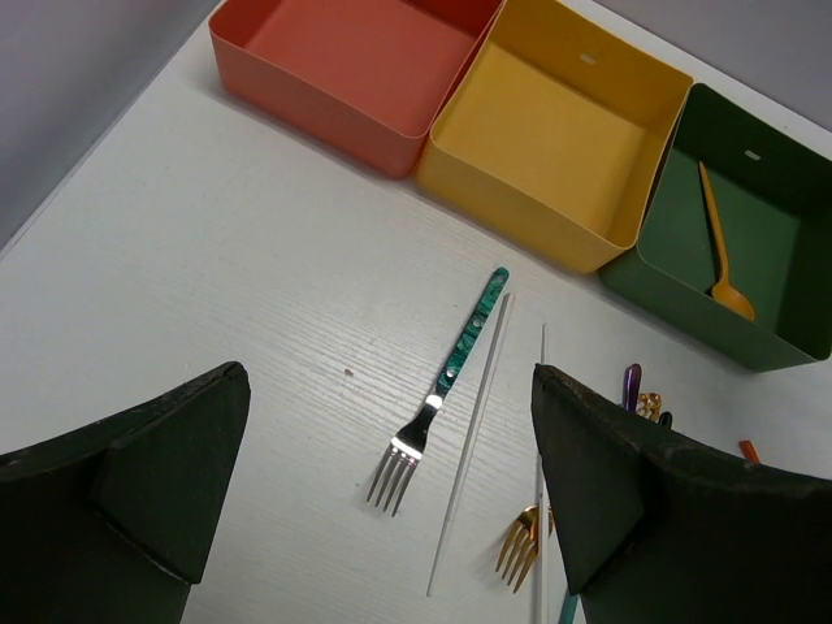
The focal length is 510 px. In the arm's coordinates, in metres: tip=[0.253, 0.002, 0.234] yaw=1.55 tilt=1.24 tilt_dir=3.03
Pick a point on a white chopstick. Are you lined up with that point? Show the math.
White chopstick: pixel (484, 393)
Where the gripper would land if lowered vertically: (321, 447)
Offset right in the image ~ 0.121 m
Offset up in the image ~ 0.044 m
Image right, in the arm's axes = (cos(yaw), sin(yaw)) = (cos(1.55), sin(1.55)) = (0.021, 1.000)
Image up, in the arm's axes = (-sin(yaw), cos(yaw)) = (-1.000, 0.021)
Move = offset right * image right + offset up * image up = 0.121 * (0.021, 1.000) + 0.044 * (-1.000, 0.021) = (-0.041, 0.122) m
New position = tip + move = (0.253, 0.002) + (-0.041, 0.122) = (0.212, 0.124) m
Length of the move = sqrt((-0.041)**2 + 0.122**2) = 0.129 m
Lined up (within 0.02 m)? 0.129 >= 0.02, so no
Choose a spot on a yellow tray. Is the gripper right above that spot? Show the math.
Yellow tray: pixel (550, 137)
Where the gripper would land if lowered vertically: (321, 447)
Offset right in the image ~ 0.196 m
Offset up in the image ~ 0.290 m
Image right, in the arm's axes = (cos(yaw), sin(yaw)) = (cos(1.55), sin(1.55)) = (0.021, 1.000)
Image up, in the arm's axes = (-sin(yaw), cos(yaw)) = (-1.000, 0.021)
Move = offset right * image right + offset up * image up = 0.196 * (0.021, 1.000) + 0.290 * (-1.000, 0.021) = (-0.286, 0.202) m
New position = tip + move = (0.253, 0.002) + (-0.286, 0.202) = (-0.033, 0.204) m
Length of the move = sqrt((-0.286)**2 + 0.202**2) = 0.350 m
Lined up (within 0.02 m)? 0.350 >= 0.02, so no
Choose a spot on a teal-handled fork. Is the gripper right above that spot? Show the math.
Teal-handled fork: pixel (403, 455)
Where the gripper would land if lowered vertically: (321, 447)
Offset right in the image ~ 0.058 m
Offset up in the image ~ -0.004 m
Image right, in the arm's axes = (cos(yaw), sin(yaw)) = (cos(1.55), sin(1.55)) = (0.021, 1.000)
Image up, in the arm's axes = (-sin(yaw), cos(yaw)) = (-1.000, 0.021)
Move = offset right * image right + offset up * image up = 0.058 * (0.021, 1.000) + (-0.004) * (-1.000, 0.021) = (0.005, 0.058) m
New position = tip + move = (0.253, 0.002) + (0.005, 0.058) = (0.258, 0.060) m
Length of the move = sqrt(0.005**2 + 0.058**2) = 0.058 m
Lined up (within 0.02 m)? 0.058 >= 0.02, so no
